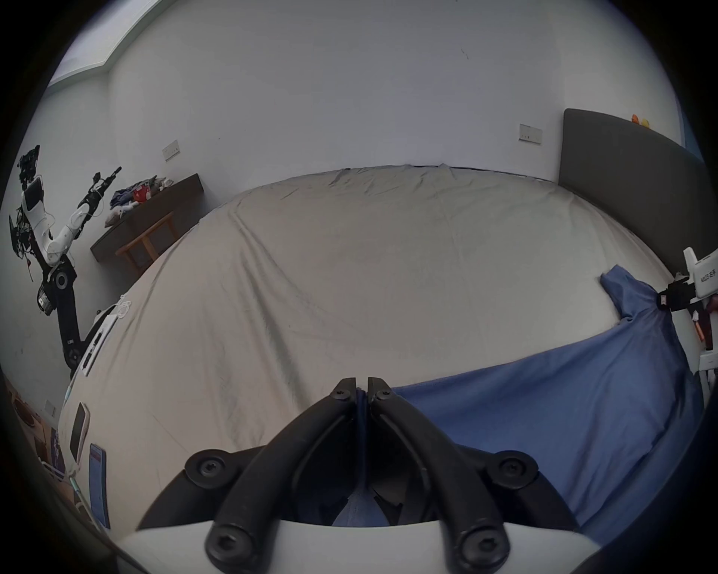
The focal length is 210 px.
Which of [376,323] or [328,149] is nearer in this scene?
[376,323]

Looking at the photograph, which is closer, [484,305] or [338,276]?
[484,305]

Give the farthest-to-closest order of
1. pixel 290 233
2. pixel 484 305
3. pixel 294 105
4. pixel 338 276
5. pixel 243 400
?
pixel 294 105
pixel 290 233
pixel 338 276
pixel 484 305
pixel 243 400

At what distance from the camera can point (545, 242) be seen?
0.345 m

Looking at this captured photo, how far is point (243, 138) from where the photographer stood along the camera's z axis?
85.3 centimetres

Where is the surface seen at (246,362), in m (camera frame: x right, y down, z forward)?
(-0.137, 0.090, 0.226)

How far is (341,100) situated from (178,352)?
1.122m

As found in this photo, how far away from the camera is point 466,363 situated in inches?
7.76

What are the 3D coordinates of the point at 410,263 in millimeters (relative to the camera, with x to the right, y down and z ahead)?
(81, -39, 335)

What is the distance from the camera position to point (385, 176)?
791mm

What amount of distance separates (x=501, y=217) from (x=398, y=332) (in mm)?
433

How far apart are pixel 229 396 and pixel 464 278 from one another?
13.66 inches

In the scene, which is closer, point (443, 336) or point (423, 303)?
point (443, 336)

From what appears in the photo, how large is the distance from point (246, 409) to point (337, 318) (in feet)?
0.503

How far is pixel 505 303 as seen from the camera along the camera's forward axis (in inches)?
9.74

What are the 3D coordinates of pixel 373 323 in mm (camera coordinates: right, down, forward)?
(16, 43, 254)

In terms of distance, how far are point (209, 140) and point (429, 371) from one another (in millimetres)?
1477

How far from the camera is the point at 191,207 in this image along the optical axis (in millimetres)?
1036

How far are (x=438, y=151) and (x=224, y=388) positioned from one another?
118.8cm

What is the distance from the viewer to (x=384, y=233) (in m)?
0.421

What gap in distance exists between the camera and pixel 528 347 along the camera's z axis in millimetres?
192

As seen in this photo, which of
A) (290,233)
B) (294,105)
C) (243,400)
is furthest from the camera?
(294,105)

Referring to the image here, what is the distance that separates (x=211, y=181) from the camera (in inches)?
39.81
